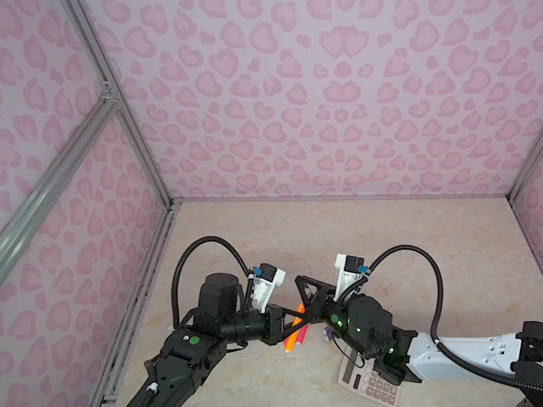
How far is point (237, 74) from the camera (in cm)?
94.1
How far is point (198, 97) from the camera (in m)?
0.988
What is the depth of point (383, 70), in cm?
94.3
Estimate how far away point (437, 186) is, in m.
1.240
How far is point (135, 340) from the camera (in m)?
0.937
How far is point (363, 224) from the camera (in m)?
1.166
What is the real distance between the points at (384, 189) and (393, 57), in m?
0.450
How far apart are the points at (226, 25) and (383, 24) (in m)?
0.370
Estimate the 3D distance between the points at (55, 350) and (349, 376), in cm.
63.7
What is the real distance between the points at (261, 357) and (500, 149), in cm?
92.4
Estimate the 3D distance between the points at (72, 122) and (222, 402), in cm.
72.6
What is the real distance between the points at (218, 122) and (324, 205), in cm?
42.0
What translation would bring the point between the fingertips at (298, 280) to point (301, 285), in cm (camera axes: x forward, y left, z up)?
-0.2, -0.6, -1.0
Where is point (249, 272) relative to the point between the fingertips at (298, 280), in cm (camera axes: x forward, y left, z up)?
-7.4, 8.7, 2.5
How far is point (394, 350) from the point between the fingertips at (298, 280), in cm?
24.1
